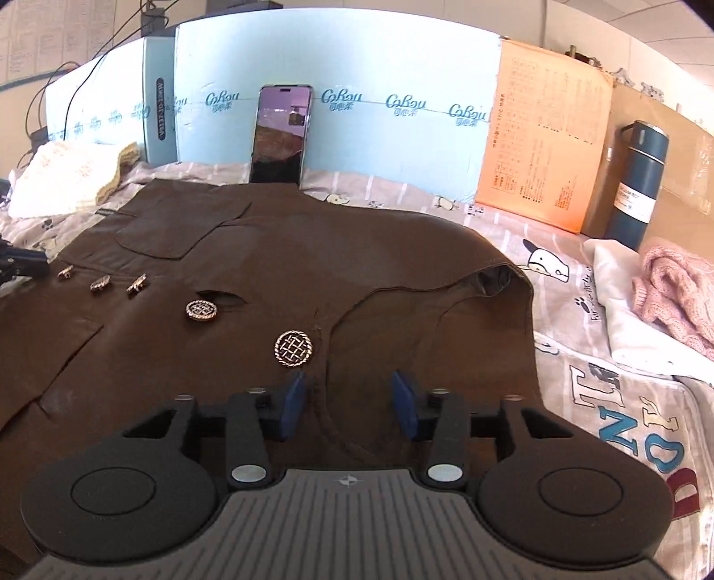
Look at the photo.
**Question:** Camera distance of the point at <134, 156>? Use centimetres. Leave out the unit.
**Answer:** 45.4

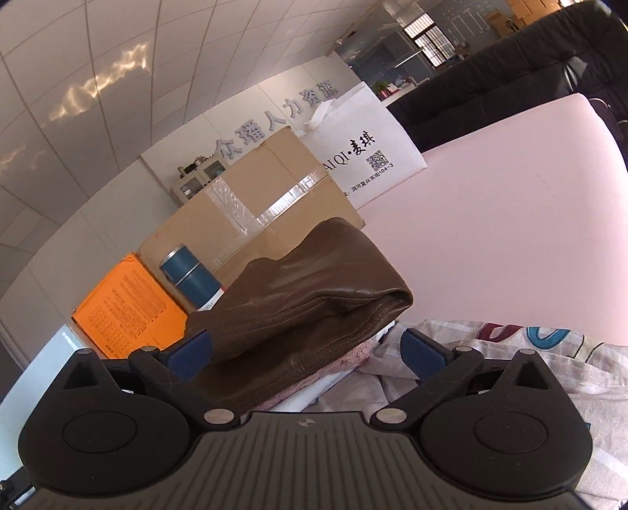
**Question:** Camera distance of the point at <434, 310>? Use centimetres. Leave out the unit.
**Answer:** 26.3

